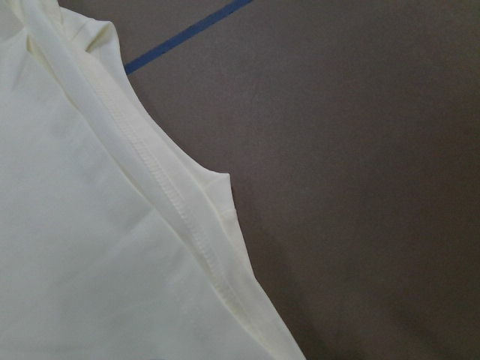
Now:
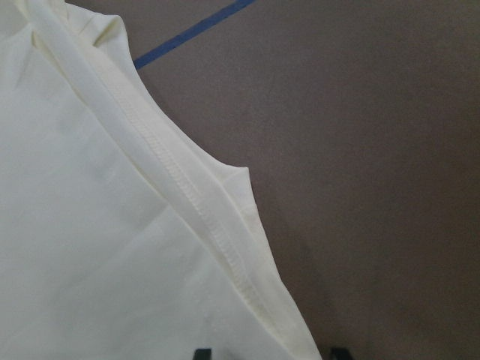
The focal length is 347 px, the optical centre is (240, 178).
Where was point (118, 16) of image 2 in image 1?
[110, 22]
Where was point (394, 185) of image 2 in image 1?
[367, 188]
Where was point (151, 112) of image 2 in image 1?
[139, 117]
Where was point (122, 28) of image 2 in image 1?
[114, 34]
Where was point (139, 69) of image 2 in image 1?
[130, 74]
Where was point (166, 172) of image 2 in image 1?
[152, 176]
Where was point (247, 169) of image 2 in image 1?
[228, 175]
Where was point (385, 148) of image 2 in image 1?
[360, 152]
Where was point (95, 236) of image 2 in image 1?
[86, 236]
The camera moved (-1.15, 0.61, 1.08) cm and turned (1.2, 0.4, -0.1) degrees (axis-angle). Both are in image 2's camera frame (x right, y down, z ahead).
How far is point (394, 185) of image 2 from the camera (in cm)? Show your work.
Same point in image 1: (367, 188)
Lens distortion: small
Corrected for the turn = (367, 188) rotated by (-1.2, -0.4, 0.1) degrees = (364, 195)
Parallax in x = 364 − 394 = -30 px
Pixels from centre = 364 − 240 = 124 px
Depth = (focal length × move right − pixels from centre × move ahead) ÷ parallax = (347 × (-1.15) − 124 × 1.08) ÷ (-30) = (-399.05 − 133.92) ÷ (-30) = -532.97 ÷ (-30) = 17.8 cm
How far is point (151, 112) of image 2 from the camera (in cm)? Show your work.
Same point in image 1: (139, 117)
Lens distortion: small
Corrected for the turn = (139, 117) rotated by (-1.2, -0.4, 0.1) degrees = (137, 124)
Parallax in x = 137 − 151 = -14 px
Pixels from centre = 137 − 240 = -103 px
Depth = (focal length × move right − pixels from centre × move ahead) ÷ parallax = (347 × (-1.15) − (-103) × 1.08) ÷ (-14) = (-399.05 − (-111.24)) ÷ (-14) = -287.81 ÷ (-14) = 20.6 cm
